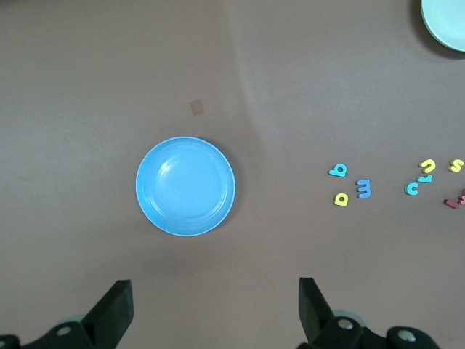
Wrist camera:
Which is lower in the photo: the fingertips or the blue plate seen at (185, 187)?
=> the fingertips
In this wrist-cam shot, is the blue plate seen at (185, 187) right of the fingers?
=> no
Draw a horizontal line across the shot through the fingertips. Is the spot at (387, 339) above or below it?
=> below
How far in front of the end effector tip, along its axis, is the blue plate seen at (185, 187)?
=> roughly 41.2 cm
